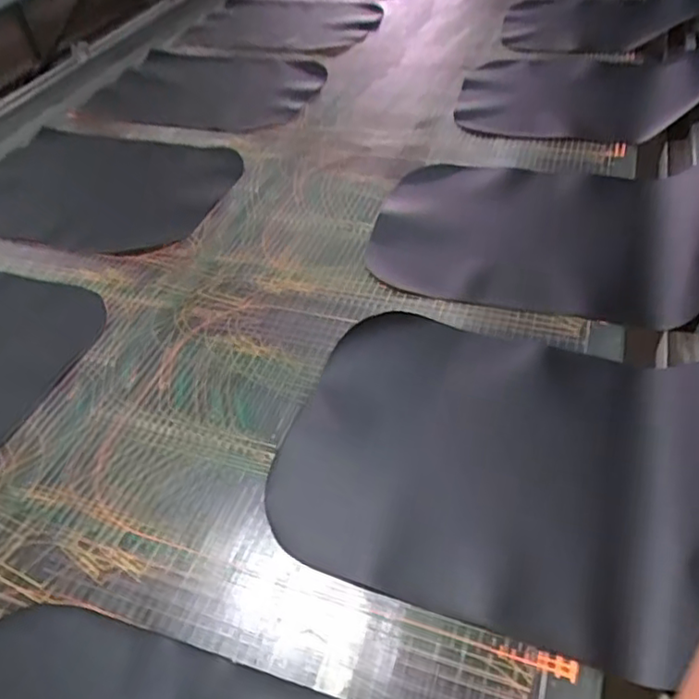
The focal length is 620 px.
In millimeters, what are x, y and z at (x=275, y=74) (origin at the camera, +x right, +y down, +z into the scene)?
(-156, -583, 1304)

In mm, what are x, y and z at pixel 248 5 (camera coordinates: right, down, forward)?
(-296, -1006, 1798)

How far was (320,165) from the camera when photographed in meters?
1.024

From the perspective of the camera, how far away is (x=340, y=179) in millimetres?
970

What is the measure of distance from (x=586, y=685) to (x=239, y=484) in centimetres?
33.6

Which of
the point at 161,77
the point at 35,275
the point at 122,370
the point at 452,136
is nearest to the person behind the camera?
the point at 122,370

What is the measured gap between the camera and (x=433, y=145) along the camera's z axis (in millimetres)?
1013

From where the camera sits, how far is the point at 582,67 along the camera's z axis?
3.681ft

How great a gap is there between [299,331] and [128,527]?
0.956ft

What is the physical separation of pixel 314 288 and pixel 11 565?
0.443m

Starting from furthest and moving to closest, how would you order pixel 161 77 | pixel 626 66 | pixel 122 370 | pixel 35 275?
pixel 161 77
pixel 626 66
pixel 35 275
pixel 122 370

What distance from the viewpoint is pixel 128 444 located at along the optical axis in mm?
639

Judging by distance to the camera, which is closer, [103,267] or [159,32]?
[103,267]

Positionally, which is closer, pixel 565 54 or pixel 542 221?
pixel 542 221

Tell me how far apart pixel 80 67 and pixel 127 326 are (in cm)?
96.3

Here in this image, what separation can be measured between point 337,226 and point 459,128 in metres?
0.340

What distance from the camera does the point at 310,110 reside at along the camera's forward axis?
1.220 meters

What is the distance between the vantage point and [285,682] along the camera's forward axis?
46.7 cm

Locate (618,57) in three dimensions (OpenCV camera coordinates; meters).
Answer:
(0.494, -0.536, 1.131)

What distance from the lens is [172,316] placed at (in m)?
0.773

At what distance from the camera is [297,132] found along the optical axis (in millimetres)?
1073

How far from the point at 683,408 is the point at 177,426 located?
1.698 ft

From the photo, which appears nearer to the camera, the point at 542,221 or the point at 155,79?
the point at 542,221
